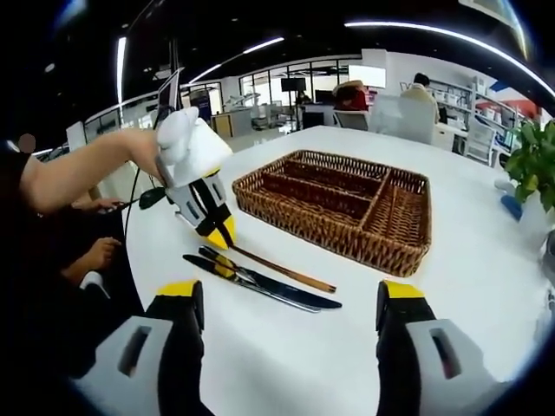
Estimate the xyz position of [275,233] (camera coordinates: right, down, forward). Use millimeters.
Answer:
(-21, 51, 300)

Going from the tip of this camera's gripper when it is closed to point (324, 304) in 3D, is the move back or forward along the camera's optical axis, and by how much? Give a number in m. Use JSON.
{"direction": "forward", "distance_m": 0.053}

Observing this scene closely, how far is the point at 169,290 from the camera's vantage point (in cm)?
8.0

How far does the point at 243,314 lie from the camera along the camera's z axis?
0.567 feet

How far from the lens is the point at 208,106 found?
16.641ft

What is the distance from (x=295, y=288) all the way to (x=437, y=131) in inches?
112.08

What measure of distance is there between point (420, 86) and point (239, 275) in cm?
235.8

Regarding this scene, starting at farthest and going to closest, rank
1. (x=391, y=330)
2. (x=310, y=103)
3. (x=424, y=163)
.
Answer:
(x=310, y=103), (x=424, y=163), (x=391, y=330)

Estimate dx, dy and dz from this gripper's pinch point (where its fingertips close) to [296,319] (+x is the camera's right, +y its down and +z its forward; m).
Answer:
(-0.003, 0.070, 0.040)

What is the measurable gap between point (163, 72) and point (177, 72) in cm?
500.8

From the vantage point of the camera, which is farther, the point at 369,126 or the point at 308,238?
the point at 369,126

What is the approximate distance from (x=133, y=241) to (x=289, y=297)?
1.131 feet

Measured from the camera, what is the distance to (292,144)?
760mm

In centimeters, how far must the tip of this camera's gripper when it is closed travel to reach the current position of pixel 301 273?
10.5

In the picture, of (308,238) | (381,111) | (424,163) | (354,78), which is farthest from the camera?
(354,78)

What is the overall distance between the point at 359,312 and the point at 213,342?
0.527ft

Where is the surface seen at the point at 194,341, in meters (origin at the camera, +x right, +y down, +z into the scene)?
(-0.045, 0.067, 0.061)

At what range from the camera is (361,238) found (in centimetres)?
21.2

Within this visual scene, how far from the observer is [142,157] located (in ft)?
0.59

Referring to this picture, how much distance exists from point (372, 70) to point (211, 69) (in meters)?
4.54

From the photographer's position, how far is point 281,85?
3.45 m

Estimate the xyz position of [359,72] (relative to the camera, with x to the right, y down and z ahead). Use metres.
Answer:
(1.112, -2.032, 2.172)

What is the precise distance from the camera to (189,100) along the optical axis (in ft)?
15.04

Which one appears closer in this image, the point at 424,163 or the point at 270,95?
the point at 424,163

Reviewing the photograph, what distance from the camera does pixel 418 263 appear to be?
18.5 centimetres

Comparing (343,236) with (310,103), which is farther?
(310,103)

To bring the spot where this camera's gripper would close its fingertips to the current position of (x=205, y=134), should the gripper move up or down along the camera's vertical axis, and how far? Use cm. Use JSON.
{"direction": "up", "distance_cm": 12.5}
